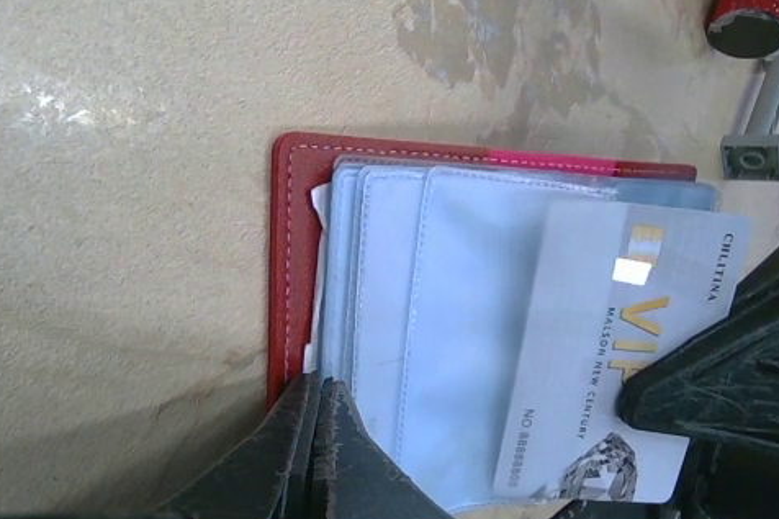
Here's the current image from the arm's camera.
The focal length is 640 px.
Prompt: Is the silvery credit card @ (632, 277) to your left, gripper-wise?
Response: No.

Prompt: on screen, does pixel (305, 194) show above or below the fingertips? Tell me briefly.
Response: In the frame, pixel (305, 194) is above the fingertips.

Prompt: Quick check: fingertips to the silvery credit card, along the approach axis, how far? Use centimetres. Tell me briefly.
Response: 2.7 cm ahead.

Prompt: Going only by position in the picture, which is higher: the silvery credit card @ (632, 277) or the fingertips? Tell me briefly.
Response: In the picture, the silvery credit card @ (632, 277) appears higher than the fingertips.

